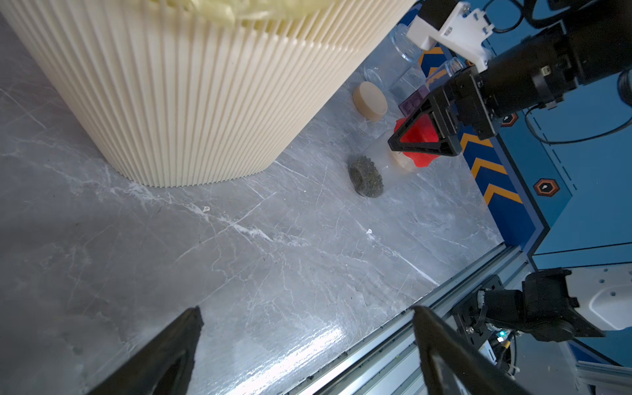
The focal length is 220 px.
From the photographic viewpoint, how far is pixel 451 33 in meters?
0.230

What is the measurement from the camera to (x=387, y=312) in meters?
0.327

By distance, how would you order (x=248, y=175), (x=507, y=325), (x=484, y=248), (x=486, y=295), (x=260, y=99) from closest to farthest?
(x=260, y=99)
(x=248, y=175)
(x=507, y=325)
(x=486, y=295)
(x=484, y=248)

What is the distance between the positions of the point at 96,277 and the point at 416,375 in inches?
15.65

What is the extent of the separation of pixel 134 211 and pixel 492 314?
57.4 cm

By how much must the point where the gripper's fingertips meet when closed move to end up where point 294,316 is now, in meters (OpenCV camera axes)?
(-0.018, 0.085, 0.164)

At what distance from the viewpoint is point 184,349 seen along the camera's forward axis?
0.269 feet

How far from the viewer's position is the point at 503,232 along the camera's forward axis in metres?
0.641

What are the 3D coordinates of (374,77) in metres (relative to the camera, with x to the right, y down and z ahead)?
(0.155, -0.259, 0.526)

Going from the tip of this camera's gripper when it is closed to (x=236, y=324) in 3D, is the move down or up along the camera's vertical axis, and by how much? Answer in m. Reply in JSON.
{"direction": "down", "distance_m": 0.076}

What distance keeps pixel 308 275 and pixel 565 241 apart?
0.687 metres

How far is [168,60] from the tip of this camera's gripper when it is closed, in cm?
12.7

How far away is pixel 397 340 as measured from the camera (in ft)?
1.041

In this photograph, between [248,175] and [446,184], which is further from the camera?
[446,184]

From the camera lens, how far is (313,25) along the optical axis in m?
0.115

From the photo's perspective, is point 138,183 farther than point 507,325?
No

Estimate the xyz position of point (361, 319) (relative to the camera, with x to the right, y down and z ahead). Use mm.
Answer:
(72, 161, 301)

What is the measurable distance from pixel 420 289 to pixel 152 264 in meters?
0.390

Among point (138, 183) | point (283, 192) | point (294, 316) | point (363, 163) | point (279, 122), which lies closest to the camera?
point (279, 122)

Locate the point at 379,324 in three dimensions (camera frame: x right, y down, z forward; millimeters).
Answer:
(100, 173, 313)

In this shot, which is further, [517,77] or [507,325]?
[507,325]

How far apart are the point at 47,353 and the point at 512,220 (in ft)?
2.951

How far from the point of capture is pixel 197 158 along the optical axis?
0.198 m

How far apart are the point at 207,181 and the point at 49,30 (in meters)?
0.174

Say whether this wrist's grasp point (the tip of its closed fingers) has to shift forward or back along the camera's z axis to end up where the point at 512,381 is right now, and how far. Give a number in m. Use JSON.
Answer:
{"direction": "back", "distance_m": 0.037}

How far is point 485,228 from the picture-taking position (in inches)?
21.85

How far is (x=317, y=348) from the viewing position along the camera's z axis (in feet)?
0.856
